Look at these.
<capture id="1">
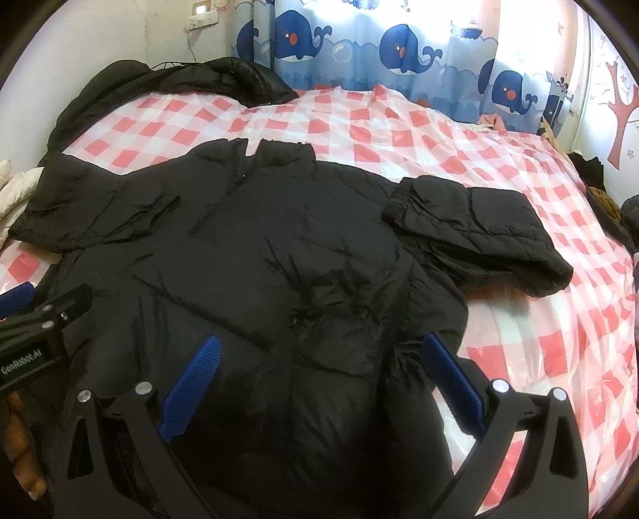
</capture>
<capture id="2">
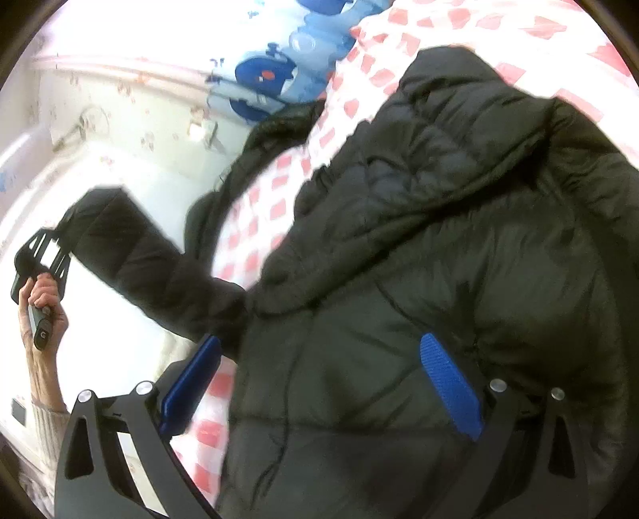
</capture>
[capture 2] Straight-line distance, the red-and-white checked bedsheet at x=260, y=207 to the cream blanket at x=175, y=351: 20.0 inches.
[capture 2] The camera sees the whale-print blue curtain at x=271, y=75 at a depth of 30.3 inches.
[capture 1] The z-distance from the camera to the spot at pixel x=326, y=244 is 9.4 inches.
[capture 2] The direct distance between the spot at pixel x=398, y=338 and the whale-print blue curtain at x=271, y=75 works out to 42.1 inches.
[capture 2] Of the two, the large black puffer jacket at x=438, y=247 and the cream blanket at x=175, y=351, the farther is the cream blanket.
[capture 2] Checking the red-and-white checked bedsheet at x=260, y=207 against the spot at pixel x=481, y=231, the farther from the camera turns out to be the red-and-white checked bedsheet at x=260, y=207.
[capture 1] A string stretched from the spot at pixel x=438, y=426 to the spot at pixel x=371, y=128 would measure 27.4 inches.
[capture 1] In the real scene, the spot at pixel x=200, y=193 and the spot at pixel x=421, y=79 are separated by 40.8 inches, point to point.
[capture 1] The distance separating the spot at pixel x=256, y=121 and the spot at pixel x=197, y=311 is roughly 25.2 inches.
